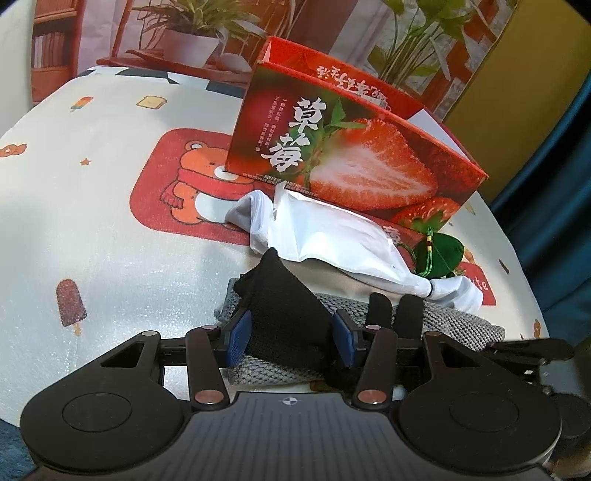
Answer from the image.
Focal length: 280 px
Where in the image can you see a cartoon-printed tablecloth? If it isn't there, say absent. -> column 92, row 185
Where in the image do you see the crumpled white garment, and how far from the camera (in inches)? If it isn't there, say absent. -> column 331, row 237, 9.3 in
What's the spatial distance between the spot at column 412, row 62 and the spot at column 226, row 91? -> roughly 18.5 in
Let me know the depth of the spot at column 484, row 292. -> roughly 13.3 in
Is there a red strawberry box in this image? (Y/N) -> Y
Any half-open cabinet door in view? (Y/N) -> N
